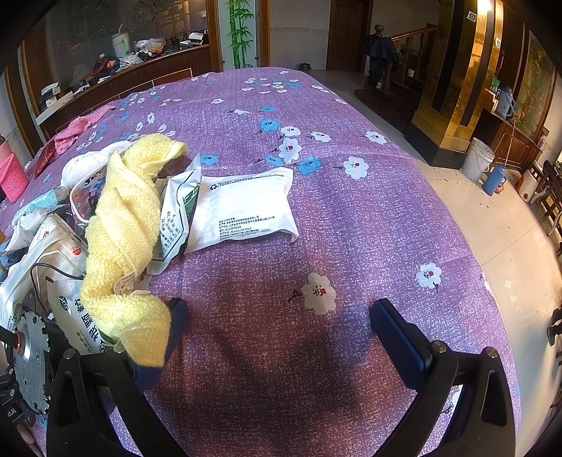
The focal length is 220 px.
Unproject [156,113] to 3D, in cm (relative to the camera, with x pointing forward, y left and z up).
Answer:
(25.9, 19.6, 19.6)

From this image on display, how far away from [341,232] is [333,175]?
0.178 ft

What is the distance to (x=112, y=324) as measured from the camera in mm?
64

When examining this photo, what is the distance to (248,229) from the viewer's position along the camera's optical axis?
0.133 m

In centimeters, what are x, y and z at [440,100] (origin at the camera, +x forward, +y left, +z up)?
(111.9, -129.7, 111.4)

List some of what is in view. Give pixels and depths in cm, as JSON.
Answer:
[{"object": "white pouch", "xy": [242, 207], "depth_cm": 14.3}, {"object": "yellow towel", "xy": [123, 229], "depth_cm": 8.6}]

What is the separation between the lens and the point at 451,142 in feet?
4.160

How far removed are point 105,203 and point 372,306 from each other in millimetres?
153

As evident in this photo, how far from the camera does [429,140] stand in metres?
1.405

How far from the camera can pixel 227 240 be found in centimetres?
13.5

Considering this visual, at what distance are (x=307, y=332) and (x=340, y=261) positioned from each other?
0.047 m

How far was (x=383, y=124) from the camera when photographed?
6.063ft

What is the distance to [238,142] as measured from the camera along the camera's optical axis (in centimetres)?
20.4

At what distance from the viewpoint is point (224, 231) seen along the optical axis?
13.4cm

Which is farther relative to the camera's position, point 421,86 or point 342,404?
point 421,86

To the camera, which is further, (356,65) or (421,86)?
(356,65)

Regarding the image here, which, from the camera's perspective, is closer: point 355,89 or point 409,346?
point 409,346

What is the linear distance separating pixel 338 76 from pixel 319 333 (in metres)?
4.292
